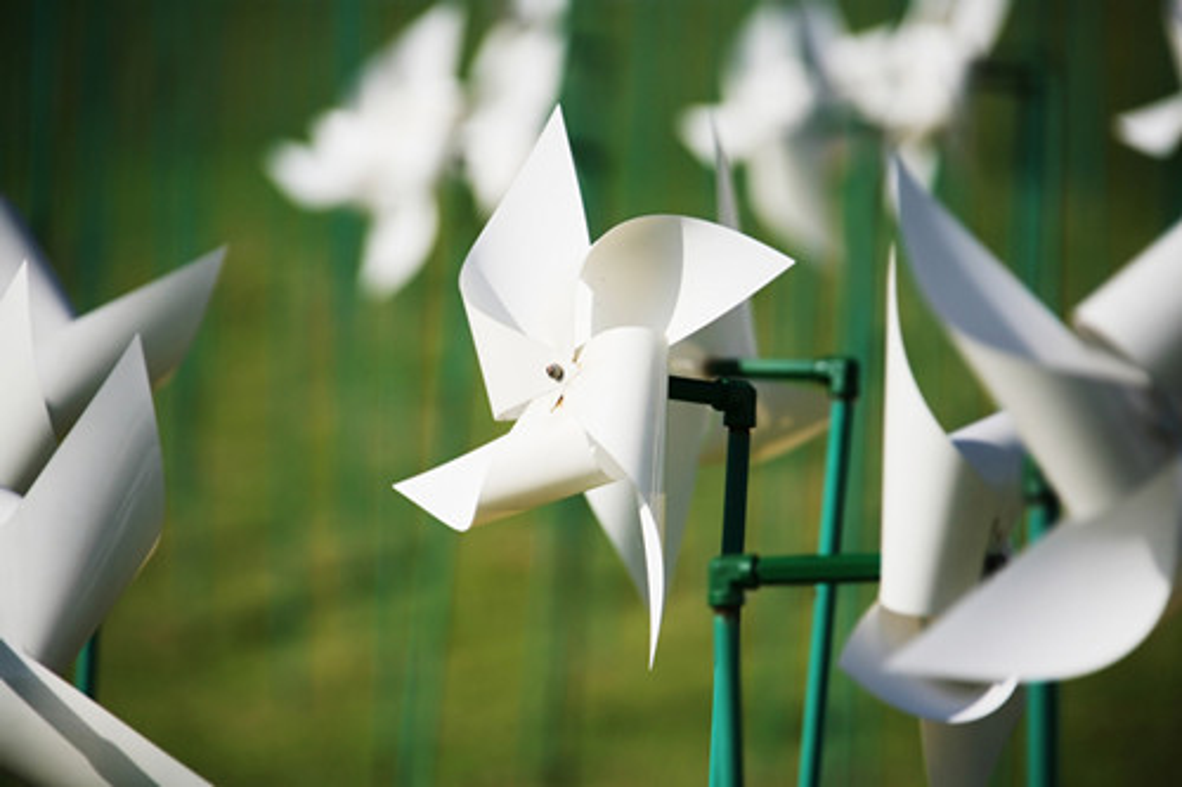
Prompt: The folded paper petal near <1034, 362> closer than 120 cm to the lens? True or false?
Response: true

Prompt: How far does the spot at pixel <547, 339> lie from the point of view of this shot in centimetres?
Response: Estimated at 103.3 cm.

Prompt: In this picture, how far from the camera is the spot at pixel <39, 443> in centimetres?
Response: Close to 102.1 cm.

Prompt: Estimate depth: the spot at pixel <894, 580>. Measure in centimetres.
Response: Its depth is about 90.0 cm.

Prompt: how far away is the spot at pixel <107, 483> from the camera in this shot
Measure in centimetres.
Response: Roughly 95.8 cm from the viewpoint.

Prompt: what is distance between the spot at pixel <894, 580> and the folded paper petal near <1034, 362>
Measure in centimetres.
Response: The distance is about 16.3 cm.

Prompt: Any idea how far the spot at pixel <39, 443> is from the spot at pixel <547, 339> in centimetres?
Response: Estimated: 24.0 cm.

